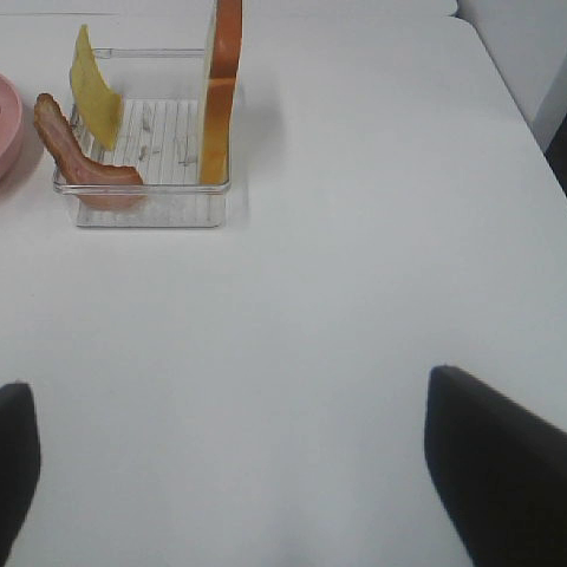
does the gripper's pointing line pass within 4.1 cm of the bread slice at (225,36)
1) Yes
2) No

2

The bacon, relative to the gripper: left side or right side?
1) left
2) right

1

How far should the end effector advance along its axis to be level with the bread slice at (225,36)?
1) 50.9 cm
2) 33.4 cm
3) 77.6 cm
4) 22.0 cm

2

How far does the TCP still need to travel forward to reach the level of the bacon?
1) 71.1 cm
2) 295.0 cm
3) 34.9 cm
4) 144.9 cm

3

